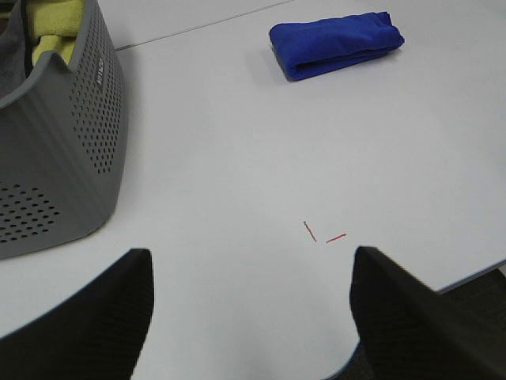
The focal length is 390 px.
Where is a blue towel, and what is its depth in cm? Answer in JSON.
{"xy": [336, 43], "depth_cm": 55.8}
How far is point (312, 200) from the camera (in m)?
0.44
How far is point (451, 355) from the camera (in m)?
0.07
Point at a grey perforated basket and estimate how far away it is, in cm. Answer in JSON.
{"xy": [59, 151], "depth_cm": 34.0}
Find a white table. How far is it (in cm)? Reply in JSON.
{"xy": [238, 158], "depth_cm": 49.2}
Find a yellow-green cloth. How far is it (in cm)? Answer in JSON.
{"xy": [54, 24], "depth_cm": 46.2}
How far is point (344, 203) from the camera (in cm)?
43.4
